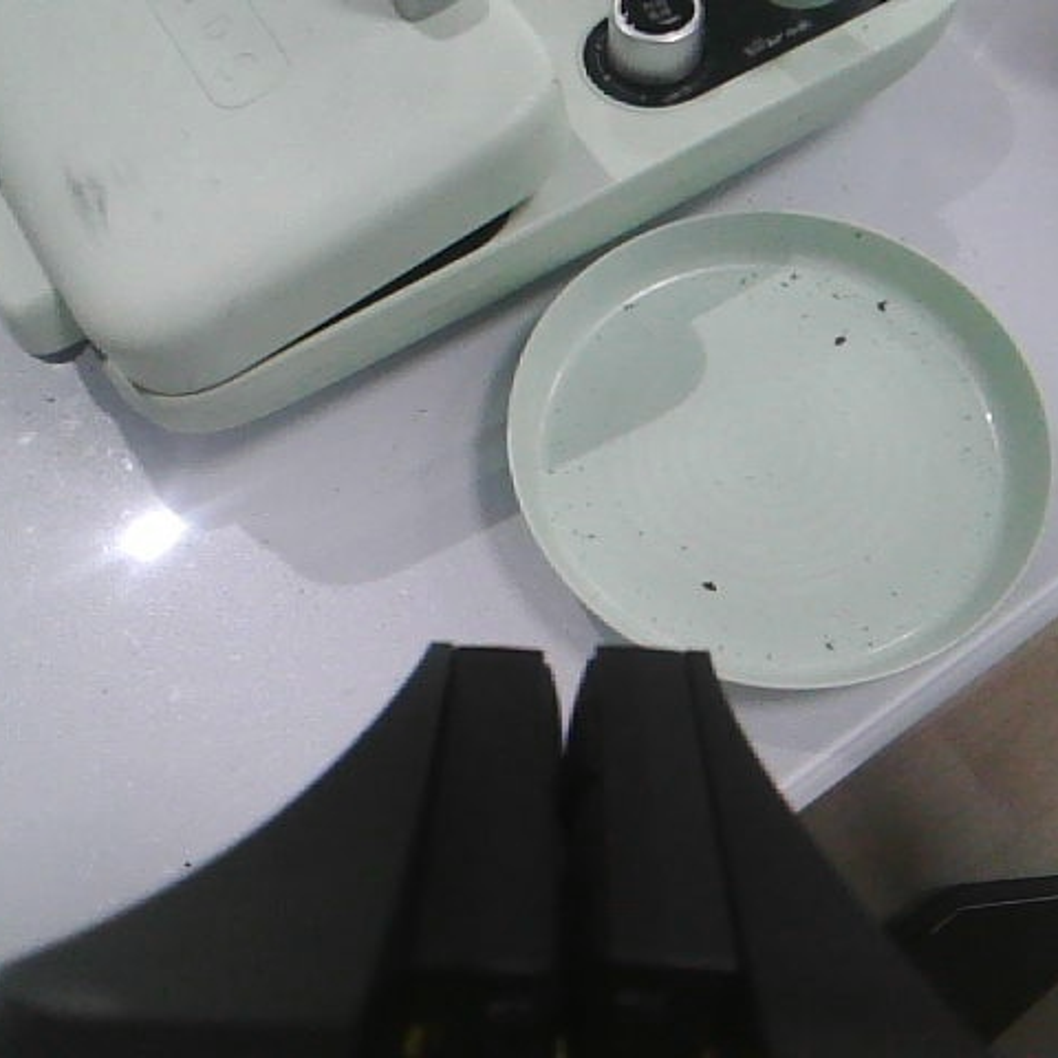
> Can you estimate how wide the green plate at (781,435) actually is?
0.183 metres
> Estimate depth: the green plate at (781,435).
0.387 metres
